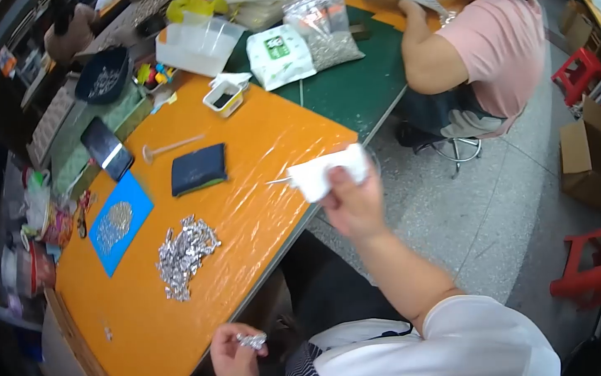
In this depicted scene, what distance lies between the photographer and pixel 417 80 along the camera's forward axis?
17.54 inches

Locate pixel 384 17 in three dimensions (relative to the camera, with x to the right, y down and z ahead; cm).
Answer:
(21.8, -47.7, 57.2)

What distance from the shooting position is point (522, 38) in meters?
0.343

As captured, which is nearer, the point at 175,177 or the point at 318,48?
the point at 175,177

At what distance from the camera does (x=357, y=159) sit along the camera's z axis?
0.223 metres

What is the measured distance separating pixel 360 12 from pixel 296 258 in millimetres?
689

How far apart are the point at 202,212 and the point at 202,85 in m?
0.325

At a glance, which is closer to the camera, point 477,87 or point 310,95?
point 310,95

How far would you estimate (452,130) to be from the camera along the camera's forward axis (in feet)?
2.477

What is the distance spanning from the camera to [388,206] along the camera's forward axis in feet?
3.719

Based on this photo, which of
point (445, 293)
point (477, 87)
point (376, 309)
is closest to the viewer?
point (445, 293)

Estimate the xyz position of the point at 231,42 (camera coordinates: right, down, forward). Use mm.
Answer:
(-178, -334, 521)

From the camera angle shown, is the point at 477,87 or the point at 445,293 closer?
the point at 445,293

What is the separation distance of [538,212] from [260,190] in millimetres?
1454

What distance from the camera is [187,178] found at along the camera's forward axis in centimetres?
42.4

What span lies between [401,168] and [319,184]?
109.7 centimetres

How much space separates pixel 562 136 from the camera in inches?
36.27

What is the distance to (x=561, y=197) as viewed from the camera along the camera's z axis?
0.904m

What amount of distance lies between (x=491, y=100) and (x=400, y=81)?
13.04 inches

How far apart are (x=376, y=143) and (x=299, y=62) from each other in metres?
0.854

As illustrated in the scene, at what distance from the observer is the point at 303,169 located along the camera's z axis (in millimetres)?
217

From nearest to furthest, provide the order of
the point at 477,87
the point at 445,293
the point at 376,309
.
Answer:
the point at 445,293, the point at 376,309, the point at 477,87

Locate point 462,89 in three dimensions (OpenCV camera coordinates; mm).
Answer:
(501, -305, 636)
